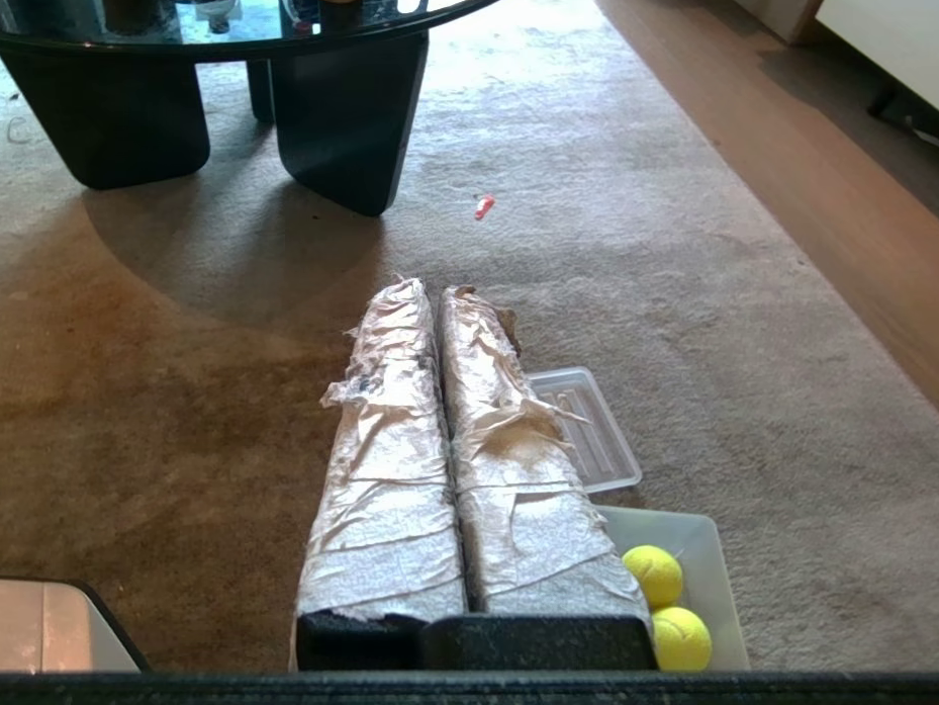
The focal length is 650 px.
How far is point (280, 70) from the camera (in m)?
1.047
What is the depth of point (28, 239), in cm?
109.3
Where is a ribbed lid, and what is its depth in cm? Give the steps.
Location: (586, 433)
Opposite edges: (556, 369), (618, 487)
Span in pixels = √((618 - 556)² + (487 - 369)²) = 133 px
Actual span ≈ 18.7 cm
Depth = focal length × actual span / span in pixels = 650 × 18.7 / 133 = 91.4 cm
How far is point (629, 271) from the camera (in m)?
1.072
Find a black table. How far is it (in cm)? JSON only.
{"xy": [232, 31], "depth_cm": 64.9}
